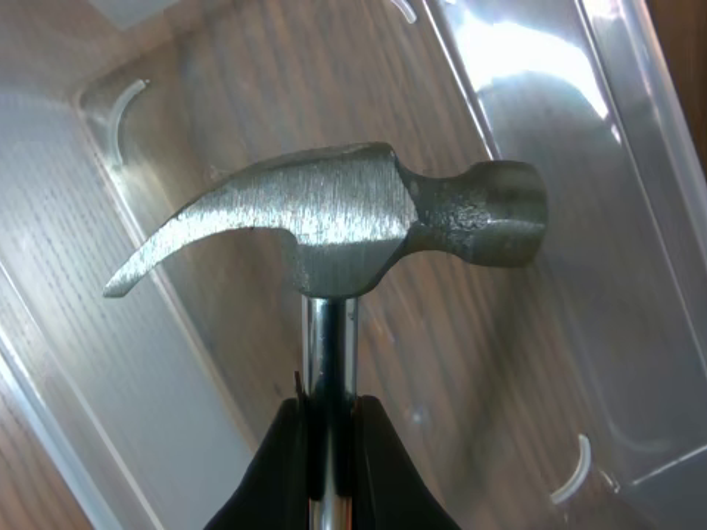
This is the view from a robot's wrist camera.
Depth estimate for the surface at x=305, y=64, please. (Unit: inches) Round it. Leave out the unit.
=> 8
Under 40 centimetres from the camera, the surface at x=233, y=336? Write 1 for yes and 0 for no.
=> 1
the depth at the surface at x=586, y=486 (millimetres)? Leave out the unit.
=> 255
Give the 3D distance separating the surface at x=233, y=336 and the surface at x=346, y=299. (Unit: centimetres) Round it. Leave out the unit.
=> 15
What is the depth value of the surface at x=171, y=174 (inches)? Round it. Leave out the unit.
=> 8
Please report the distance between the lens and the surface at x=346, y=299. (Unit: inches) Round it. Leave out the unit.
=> 3
